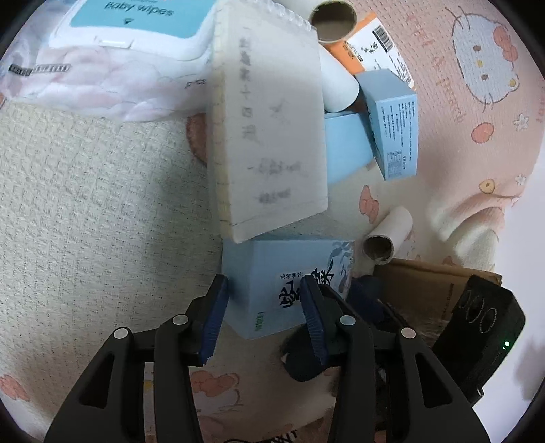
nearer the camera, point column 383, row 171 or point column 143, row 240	point column 143, row 240
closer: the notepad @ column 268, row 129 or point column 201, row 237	the notepad @ column 268, row 129
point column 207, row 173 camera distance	0.12 metres
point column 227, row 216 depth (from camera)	0.09 metres
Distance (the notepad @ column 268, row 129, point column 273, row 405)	0.27 metres
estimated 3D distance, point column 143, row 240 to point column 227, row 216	0.05 metres
